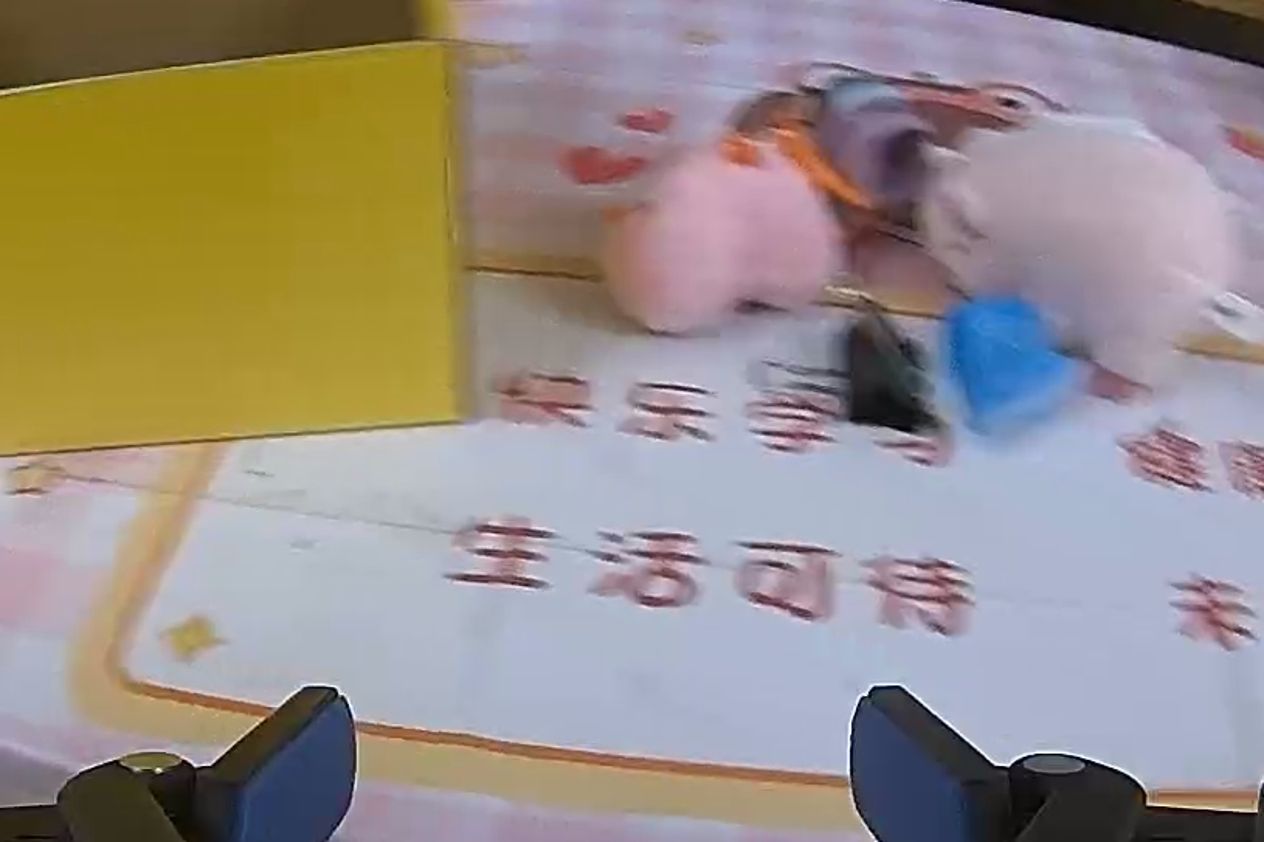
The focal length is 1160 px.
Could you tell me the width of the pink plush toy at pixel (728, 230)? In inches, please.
2.0 in wide.
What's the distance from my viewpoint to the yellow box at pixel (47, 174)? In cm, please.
25.4 cm or so.
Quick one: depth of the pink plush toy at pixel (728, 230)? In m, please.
The depth is 0.349 m.
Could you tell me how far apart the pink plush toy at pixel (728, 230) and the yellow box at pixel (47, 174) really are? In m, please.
About 0.197 m, straight-line.
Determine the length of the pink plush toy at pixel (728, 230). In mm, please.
It comes to about 75 mm.
